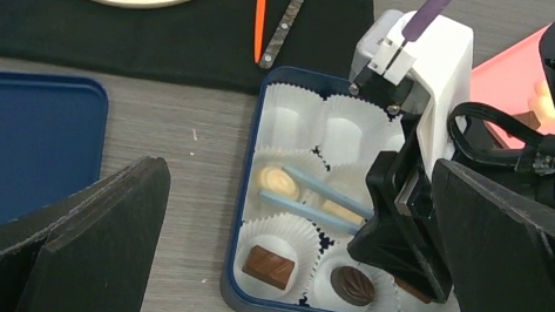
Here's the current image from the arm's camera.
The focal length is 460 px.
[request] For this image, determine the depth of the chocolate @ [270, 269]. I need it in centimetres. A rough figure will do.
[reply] Maybe 33 cm.
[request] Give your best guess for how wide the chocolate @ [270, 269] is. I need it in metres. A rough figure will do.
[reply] About 0.02 m, judging by the image.
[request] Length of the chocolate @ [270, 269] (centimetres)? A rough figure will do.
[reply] About 3 cm.
